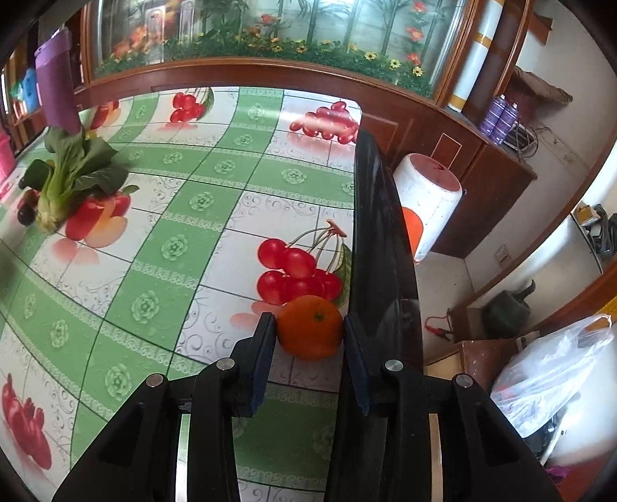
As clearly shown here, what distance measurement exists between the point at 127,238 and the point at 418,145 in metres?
1.096

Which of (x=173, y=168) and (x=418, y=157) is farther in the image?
(x=418, y=157)

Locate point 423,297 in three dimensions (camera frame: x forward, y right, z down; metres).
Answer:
(1.083, 0.574, 0.228)

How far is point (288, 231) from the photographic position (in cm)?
17.7

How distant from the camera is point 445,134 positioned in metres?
0.811

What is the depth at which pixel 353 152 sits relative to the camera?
25.3 centimetres

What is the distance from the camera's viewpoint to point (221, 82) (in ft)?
2.499

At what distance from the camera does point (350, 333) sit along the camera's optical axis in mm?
102

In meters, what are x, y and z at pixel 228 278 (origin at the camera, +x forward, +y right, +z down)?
(0.146, -0.051, 0.017)

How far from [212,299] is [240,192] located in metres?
0.098

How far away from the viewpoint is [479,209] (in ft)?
3.121

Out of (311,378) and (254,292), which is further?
(254,292)

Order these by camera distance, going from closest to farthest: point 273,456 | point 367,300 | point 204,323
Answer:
1. point 273,456
2. point 204,323
3. point 367,300

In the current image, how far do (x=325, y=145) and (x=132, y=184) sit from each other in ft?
0.690

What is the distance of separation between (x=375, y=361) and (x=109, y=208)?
9.27 inches

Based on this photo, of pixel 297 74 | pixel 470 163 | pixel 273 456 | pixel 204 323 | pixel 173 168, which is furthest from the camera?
pixel 470 163

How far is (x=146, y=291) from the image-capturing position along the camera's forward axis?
12.8cm

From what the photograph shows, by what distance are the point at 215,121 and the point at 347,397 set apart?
0.313 metres

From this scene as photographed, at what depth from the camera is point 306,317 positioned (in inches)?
4.42

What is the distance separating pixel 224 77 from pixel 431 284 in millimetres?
1377

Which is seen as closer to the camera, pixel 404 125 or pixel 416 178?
pixel 416 178

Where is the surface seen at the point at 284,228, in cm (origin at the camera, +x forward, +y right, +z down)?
(17.8, -1.8, -1.7)

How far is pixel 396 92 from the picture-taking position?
74.7 centimetres
